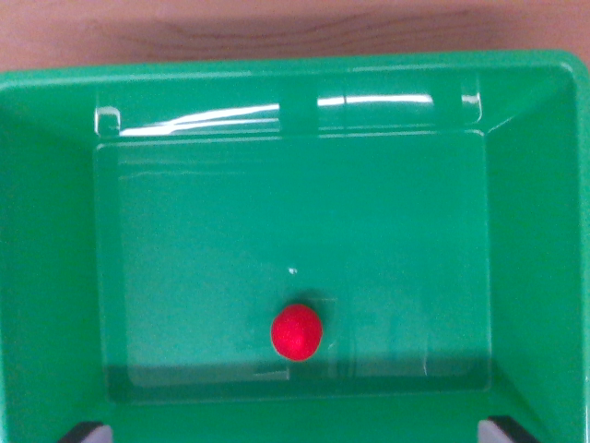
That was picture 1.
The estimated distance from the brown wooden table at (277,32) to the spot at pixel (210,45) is 39 mm.
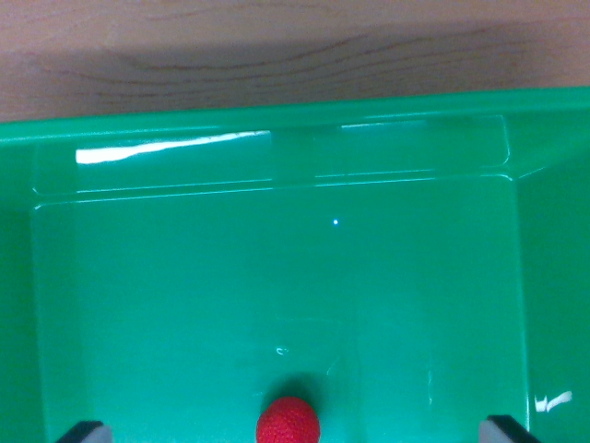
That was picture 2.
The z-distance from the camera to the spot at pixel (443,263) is 226 mm.
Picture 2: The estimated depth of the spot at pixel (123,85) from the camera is 235 mm.
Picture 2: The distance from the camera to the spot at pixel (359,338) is 228 mm.
